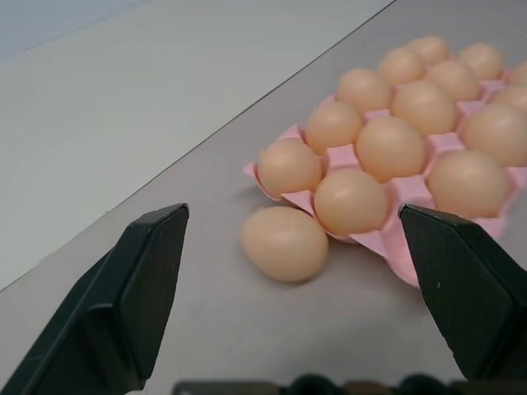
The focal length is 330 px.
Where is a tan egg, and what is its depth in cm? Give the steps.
Location: (284, 242)
Edges: (243, 230), (325, 257)
Size in the image = sqrt((325 - 243)**2 + (257 - 230)**2) = 86 px
Physical size ~ 4.5 cm
Depth = focal length * physical size / size in the image = 330 * 4.5 / 86 = 17.3 cm
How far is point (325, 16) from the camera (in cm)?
43.4
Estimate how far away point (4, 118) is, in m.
0.318
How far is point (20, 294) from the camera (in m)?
0.186
